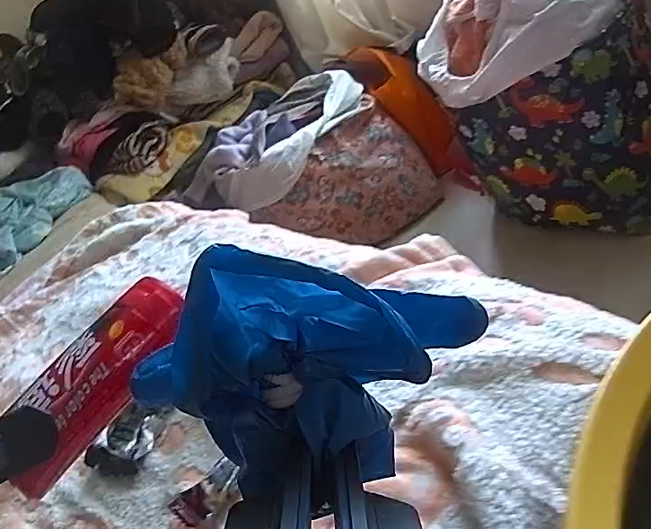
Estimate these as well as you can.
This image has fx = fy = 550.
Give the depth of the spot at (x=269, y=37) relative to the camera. 5.9 feet
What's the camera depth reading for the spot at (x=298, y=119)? 4.8 feet
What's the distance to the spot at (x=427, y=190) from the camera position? 5.2 feet
